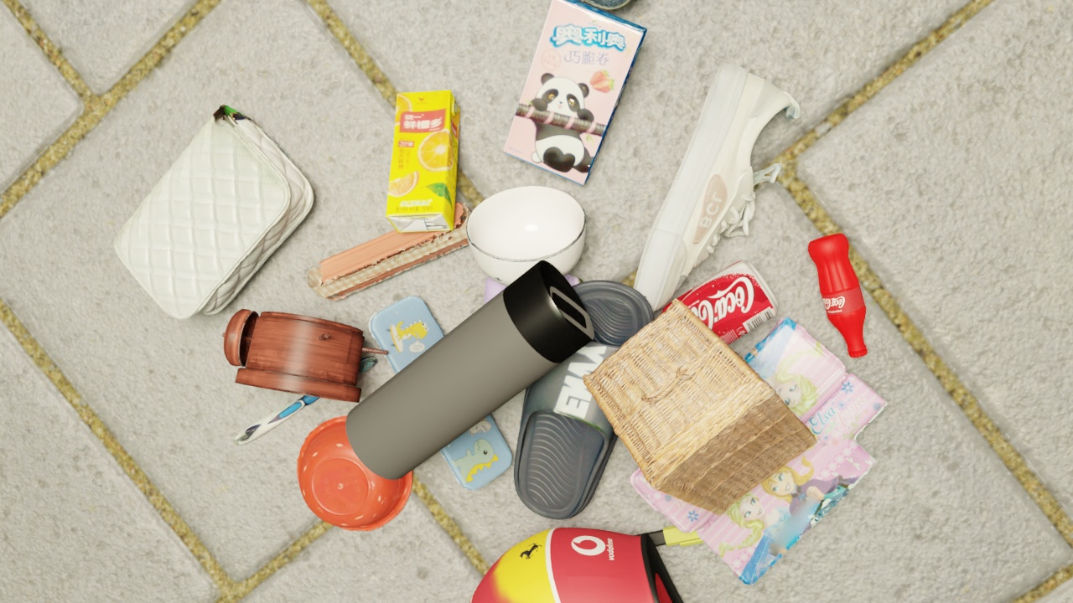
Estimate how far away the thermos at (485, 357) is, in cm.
69.9
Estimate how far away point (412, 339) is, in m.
0.76
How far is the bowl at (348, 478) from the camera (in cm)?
81.5
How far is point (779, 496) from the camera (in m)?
0.73
